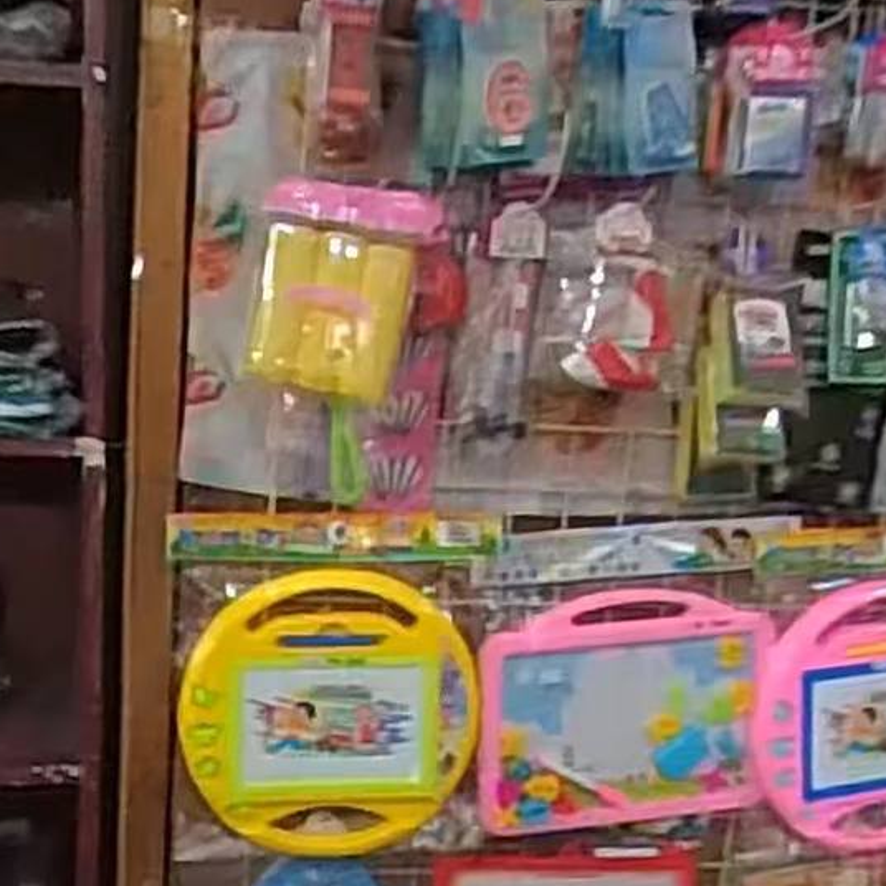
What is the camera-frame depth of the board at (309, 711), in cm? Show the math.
Opposite edges: (175, 711), (480, 711)
Physical size across the view ≈ 29.2 cm
Size in pixels = 480 - 175 = 305 px
Focal length ≈ 1310 px
Depth = focal length × physical size / size in pixels = 1310 × 29.2 / 305 = 125.4 cm
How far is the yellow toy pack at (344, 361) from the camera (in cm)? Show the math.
Opposite edges: (422, 193), (335, 502)
Physical size across the view ≈ 27.0 cm
Size in pixels = √((422 - 335)² + (502 - 193)²) = 321 px
Depth = focal length × physical size / size in pixels = 1310 × 27.0 / 321 = 110.2 cm
